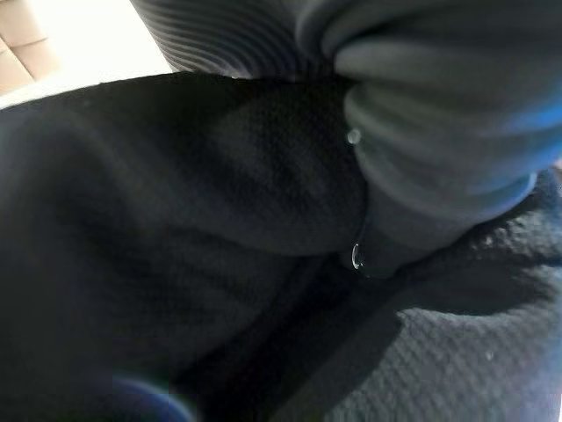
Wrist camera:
depth reading for the spot at pixel (469, 220) (inches):
2.4
distance from camera to the spot at pixel (283, 30) (inches):
2.4
camera-to-spot at pixel (37, 286) distance (inches):
2.5
the spot at pixel (521, 228) camera distance (inches):
2.5
distance from the spot at pixel (482, 231) to the spot at pixel (469, 220) (inches):
0.4
the spot at pixel (243, 45) distance from viewpoint (inches):
2.6
